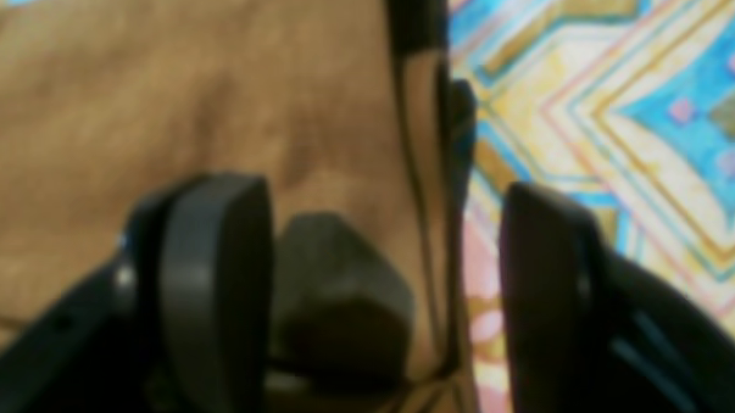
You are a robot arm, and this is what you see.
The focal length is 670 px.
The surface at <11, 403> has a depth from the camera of 0.07 m.
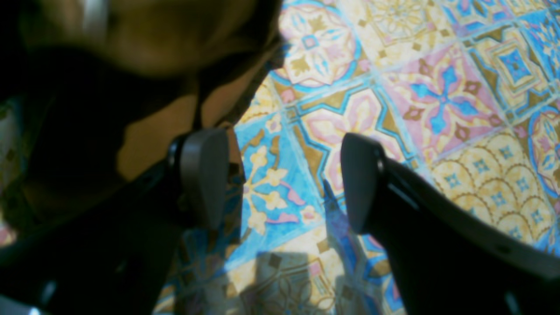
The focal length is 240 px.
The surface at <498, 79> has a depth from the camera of 0.20 m.
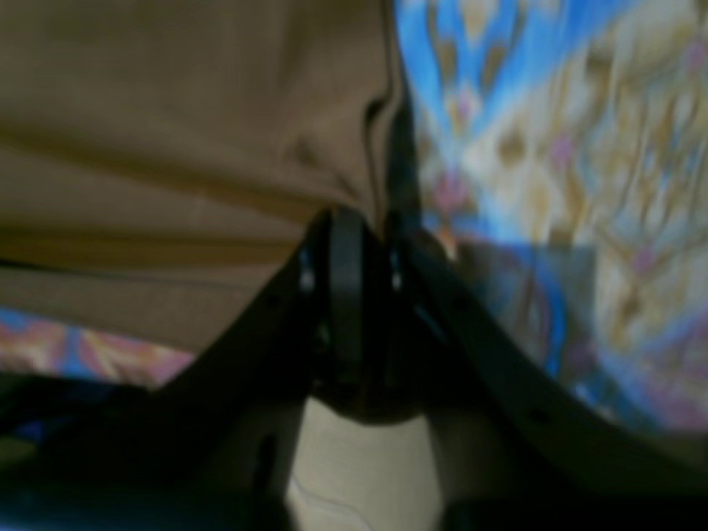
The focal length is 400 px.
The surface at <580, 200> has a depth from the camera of 0.12 m.
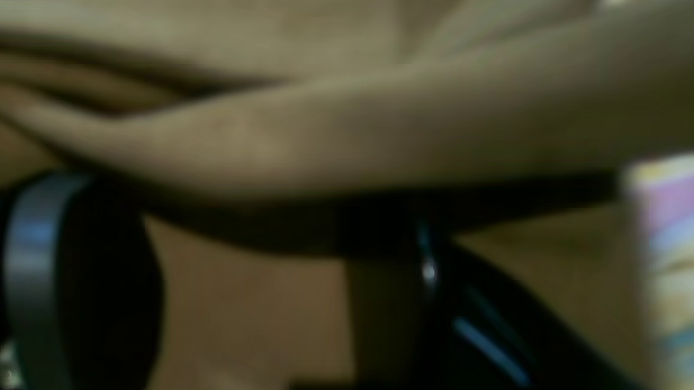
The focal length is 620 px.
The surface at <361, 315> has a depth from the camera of 0.11 m.
